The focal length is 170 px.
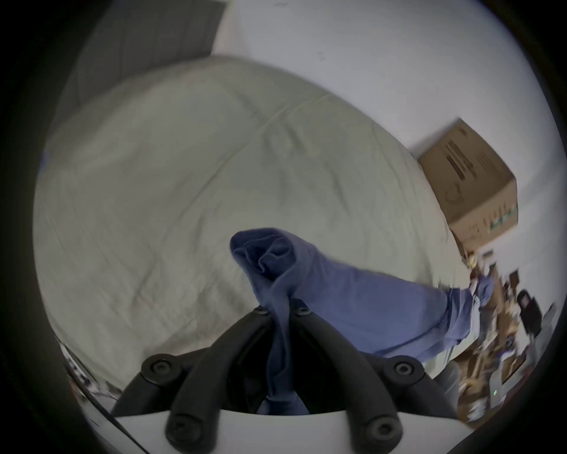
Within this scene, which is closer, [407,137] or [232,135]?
[232,135]

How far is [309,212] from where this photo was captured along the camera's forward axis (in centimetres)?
23.3

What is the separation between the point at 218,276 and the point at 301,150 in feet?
0.85

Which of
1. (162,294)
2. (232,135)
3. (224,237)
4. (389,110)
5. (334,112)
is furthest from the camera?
(389,110)

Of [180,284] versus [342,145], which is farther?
[342,145]

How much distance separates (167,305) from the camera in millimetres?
123

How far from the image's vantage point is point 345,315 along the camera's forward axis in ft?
0.61

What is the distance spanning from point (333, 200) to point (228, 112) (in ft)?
0.88

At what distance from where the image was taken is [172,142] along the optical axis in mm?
198

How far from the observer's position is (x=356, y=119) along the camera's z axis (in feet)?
1.93

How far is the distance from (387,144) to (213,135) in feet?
2.42

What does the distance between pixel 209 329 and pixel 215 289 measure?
41mm

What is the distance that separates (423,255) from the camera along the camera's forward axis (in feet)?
1.06

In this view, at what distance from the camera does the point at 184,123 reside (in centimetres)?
22.2

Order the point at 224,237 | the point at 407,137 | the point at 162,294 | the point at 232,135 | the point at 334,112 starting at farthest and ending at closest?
the point at 407,137 → the point at 334,112 → the point at 232,135 → the point at 224,237 → the point at 162,294

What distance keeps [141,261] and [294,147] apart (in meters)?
0.30

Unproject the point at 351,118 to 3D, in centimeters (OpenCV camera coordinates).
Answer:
(28.2, -45.3, 56.5)

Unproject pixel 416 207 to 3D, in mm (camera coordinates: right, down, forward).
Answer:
(420, -63, 421)

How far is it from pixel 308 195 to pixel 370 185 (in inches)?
7.58

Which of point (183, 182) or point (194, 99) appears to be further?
point (194, 99)

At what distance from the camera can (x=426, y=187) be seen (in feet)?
2.08

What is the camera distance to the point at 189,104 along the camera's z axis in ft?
0.82

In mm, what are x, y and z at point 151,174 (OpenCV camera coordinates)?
(-173, -69, 167)
